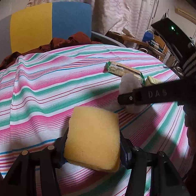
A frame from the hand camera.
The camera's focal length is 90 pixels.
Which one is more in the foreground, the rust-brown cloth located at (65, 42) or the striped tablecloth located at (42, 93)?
The striped tablecloth.
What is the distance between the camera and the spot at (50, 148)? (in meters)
0.068 m.
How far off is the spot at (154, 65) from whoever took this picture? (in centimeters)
40.1 cm.
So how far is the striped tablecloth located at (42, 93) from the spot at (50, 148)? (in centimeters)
11.5 cm.
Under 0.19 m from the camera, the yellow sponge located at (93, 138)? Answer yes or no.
Yes.
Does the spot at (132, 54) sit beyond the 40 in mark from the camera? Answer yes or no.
No.
